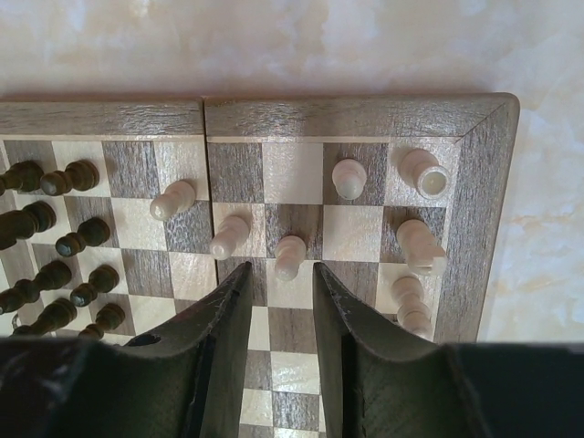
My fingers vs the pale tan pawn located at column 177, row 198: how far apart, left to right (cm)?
It's 5.2 centimetres to the left.

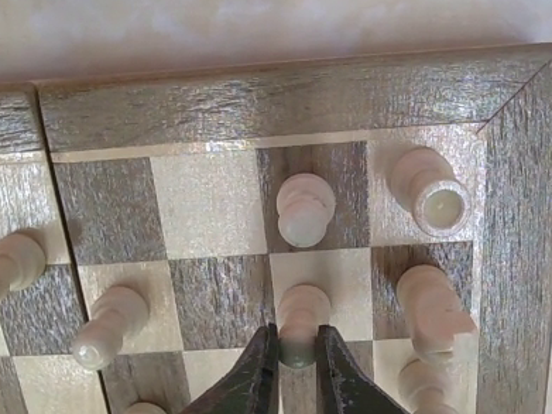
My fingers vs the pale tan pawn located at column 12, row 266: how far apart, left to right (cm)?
It's 8.0 centimetres to the left.

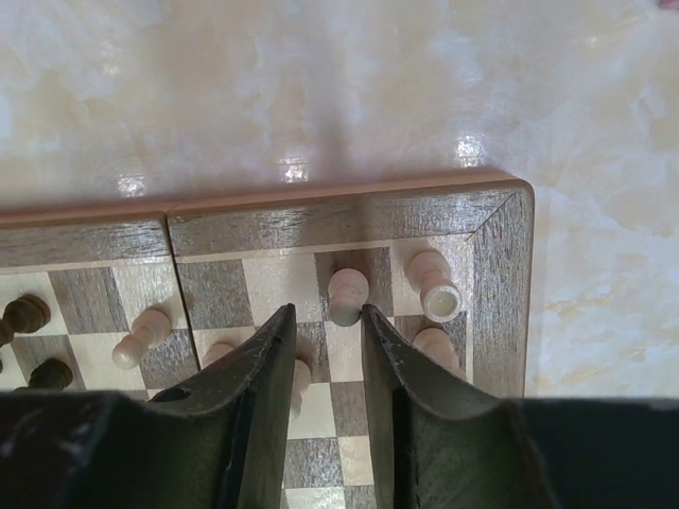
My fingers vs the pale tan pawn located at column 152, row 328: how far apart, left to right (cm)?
It's 7.3 centimetres to the left.

